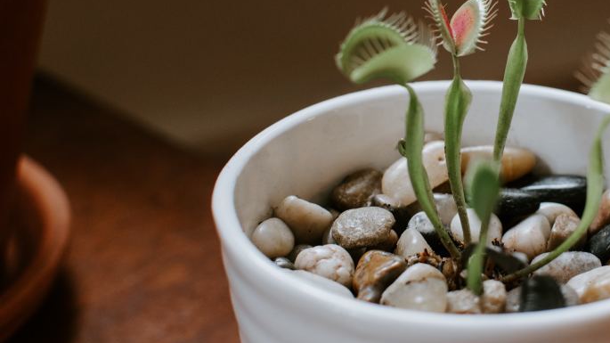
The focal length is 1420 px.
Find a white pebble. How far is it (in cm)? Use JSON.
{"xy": [606, 282], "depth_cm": 26.3}
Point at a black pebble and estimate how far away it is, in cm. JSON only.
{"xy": [559, 191], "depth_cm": 30.2}
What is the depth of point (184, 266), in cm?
39.5
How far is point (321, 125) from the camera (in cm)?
30.1
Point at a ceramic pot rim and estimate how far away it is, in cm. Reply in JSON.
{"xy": [446, 321], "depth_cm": 23.2}
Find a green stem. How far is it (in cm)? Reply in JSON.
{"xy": [456, 140], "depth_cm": 27.5}
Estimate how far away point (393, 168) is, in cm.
30.6
